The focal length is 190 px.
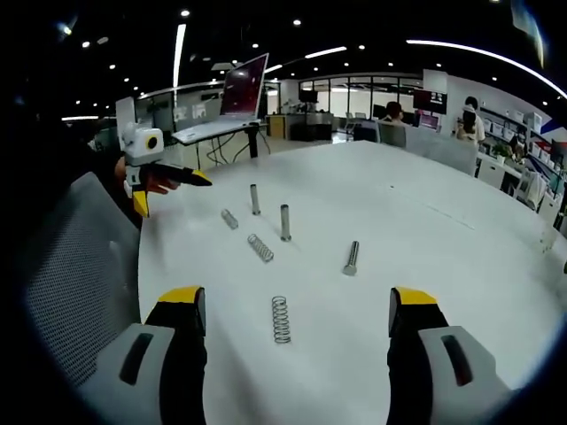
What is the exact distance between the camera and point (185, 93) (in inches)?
162.10

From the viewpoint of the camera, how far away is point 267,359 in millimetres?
130

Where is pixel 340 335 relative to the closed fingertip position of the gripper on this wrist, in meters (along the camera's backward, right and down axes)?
(-0.025, 0.045, 0.064)

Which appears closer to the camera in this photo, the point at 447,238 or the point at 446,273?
the point at 446,273

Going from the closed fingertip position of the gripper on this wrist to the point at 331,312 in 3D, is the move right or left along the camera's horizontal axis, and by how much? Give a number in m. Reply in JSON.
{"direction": "right", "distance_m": 0.039}

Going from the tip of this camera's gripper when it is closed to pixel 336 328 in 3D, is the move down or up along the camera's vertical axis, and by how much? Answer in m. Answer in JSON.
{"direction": "down", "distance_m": 0.060}

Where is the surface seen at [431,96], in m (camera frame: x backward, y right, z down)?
(-1.919, 2.172, -1.739)

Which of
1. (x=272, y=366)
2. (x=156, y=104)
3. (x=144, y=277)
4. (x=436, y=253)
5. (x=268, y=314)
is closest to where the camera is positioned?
(x=272, y=366)

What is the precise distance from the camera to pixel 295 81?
489.5 centimetres

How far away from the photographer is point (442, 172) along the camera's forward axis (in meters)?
0.614

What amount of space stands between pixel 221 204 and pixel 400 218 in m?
0.372

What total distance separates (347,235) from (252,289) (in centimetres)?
16.9

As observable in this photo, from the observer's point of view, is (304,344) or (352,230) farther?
(352,230)

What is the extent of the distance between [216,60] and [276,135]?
2837mm

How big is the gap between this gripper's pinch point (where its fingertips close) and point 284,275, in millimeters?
101

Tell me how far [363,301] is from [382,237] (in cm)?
13.1

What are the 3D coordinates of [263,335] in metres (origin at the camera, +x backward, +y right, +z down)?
(-0.154, -0.028, 0.125)

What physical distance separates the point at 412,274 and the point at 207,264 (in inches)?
11.19

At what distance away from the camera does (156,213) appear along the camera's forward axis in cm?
35.8

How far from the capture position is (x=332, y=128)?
17.322 feet

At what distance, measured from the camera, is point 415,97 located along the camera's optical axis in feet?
7.120

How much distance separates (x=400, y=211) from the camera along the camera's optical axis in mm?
351

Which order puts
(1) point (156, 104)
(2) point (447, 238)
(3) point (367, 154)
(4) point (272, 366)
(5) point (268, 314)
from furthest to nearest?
(1) point (156, 104) > (3) point (367, 154) > (2) point (447, 238) > (5) point (268, 314) > (4) point (272, 366)

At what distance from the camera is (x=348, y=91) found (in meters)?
4.624

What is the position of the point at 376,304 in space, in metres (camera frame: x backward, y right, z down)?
(-0.177, 0.097, 0.109)

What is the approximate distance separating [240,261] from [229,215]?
11.4 cm

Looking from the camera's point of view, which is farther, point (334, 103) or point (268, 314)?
point (334, 103)
